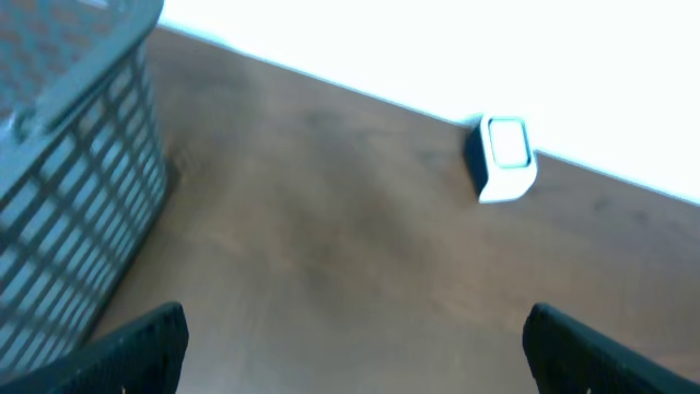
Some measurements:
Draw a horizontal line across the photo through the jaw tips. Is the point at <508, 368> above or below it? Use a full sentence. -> The point at <508, 368> appears below the jaw tips in the photo.
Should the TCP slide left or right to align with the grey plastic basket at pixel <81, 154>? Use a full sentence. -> The lateral correction needed for the grey plastic basket at pixel <81, 154> is to the left.
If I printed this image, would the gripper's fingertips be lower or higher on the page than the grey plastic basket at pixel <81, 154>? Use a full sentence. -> In the image, the gripper's fingertips appear lower than the grey plastic basket at pixel <81, 154>.
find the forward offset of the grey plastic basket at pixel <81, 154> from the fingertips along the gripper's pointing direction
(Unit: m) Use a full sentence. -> The forward distance from the fingertips along the approach axis to the grey plastic basket at pixel <81, 154> is 0.161 meters.
